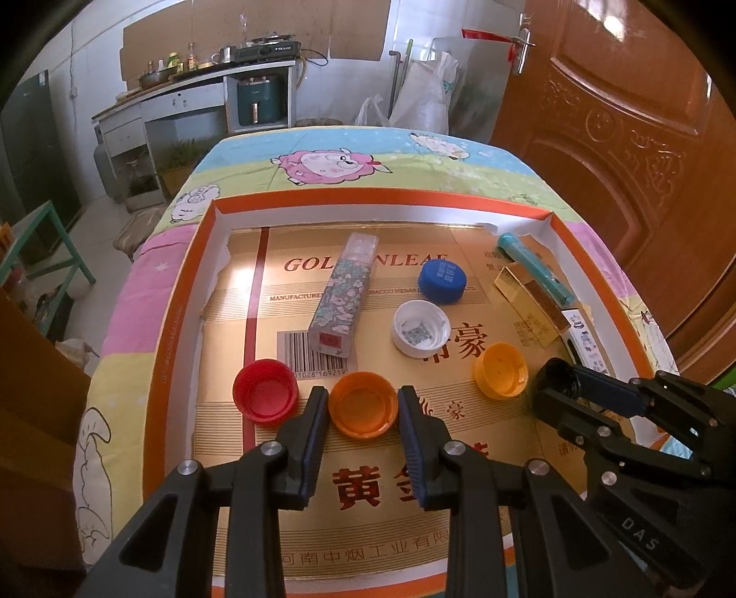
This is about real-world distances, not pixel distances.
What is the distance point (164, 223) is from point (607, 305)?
0.394 m

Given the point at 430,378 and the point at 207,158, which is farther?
the point at 207,158

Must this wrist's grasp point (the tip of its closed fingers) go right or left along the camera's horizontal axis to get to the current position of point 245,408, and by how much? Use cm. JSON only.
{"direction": "left", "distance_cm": 5.3}

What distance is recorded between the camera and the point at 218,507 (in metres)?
0.062

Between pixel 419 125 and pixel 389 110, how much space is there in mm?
552

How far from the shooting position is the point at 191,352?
0.131 m

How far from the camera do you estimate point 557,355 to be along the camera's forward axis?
15.6 cm

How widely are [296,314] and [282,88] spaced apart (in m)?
1.530

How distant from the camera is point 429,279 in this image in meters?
0.165

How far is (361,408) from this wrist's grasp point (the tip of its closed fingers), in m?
0.010

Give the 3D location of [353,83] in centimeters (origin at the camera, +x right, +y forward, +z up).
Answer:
(-7.5, 129.0, 148.4)

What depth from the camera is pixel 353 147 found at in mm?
321

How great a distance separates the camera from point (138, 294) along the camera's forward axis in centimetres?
15.3

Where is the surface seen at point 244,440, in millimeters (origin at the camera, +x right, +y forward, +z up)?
(-56, 114, -55)

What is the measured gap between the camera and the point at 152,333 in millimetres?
138

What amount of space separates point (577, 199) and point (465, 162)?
430 mm

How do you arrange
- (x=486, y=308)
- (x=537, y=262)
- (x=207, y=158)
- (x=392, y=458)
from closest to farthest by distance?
(x=392, y=458), (x=486, y=308), (x=537, y=262), (x=207, y=158)

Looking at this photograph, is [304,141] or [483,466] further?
[304,141]

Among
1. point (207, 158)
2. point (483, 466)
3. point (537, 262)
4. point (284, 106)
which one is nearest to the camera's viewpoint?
point (483, 466)

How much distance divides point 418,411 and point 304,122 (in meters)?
1.851

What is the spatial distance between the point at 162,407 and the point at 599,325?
294 mm

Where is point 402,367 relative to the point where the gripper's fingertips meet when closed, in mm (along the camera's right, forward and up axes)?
(19, 13, 11)

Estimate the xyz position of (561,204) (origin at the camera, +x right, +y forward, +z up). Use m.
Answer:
(0.292, 0.319, 0.174)

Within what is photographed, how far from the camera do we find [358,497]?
0.106 metres

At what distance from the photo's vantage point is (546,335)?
0.154m

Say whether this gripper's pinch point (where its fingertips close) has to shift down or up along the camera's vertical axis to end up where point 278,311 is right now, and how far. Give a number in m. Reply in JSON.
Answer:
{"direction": "up", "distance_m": 0.041}

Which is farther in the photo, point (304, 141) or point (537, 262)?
point (304, 141)
